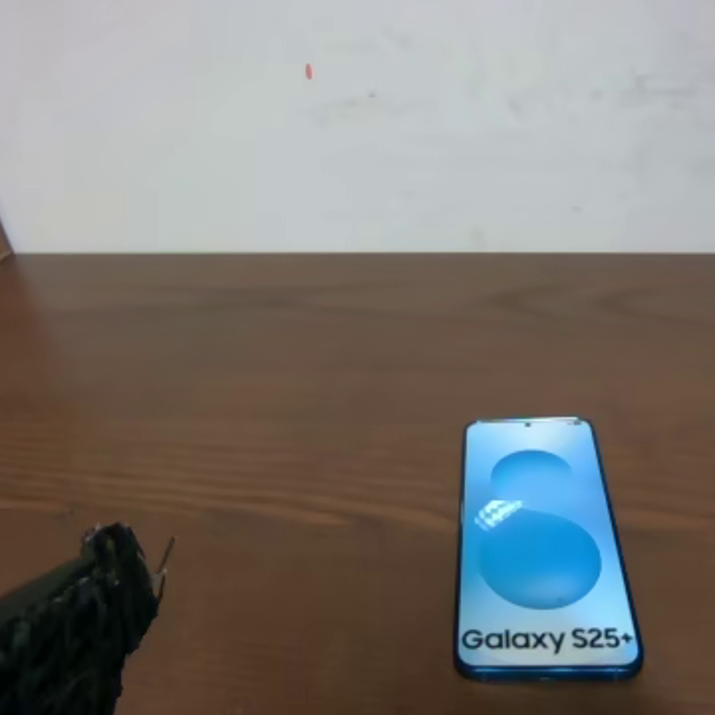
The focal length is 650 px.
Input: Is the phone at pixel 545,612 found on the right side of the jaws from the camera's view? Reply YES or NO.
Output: YES.
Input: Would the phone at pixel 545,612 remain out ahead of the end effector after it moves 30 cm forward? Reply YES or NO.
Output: NO.
